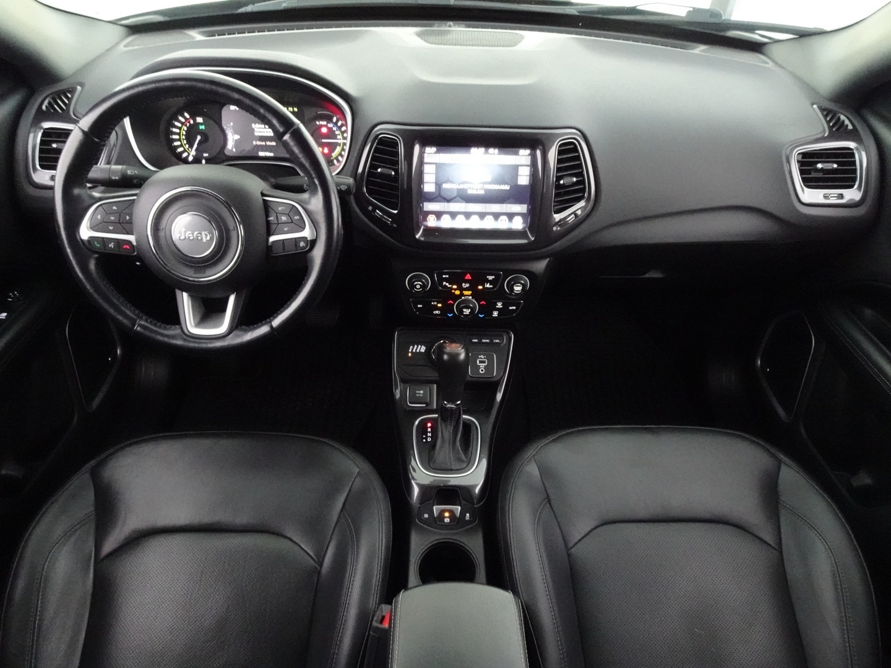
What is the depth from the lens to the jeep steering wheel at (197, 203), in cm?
83.4
